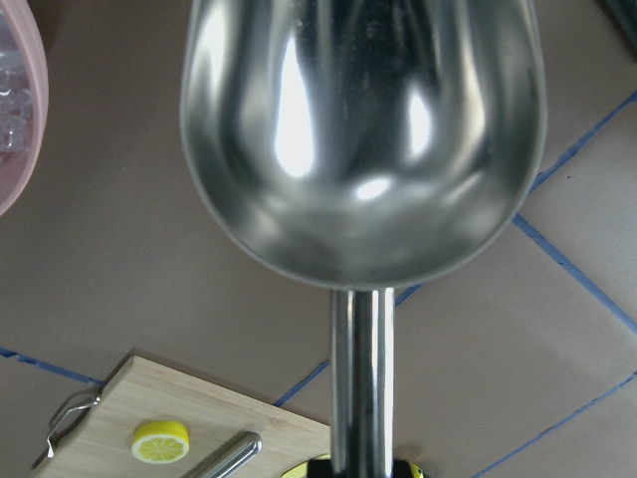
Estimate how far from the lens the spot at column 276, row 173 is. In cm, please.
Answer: 13.5 centimeters.
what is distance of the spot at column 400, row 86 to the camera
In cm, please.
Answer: 13.6 centimeters.
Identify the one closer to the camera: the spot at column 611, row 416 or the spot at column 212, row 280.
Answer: The spot at column 212, row 280.
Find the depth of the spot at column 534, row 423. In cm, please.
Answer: 66.8 centimeters.
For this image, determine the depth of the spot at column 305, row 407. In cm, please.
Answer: 55.2 centimeters.
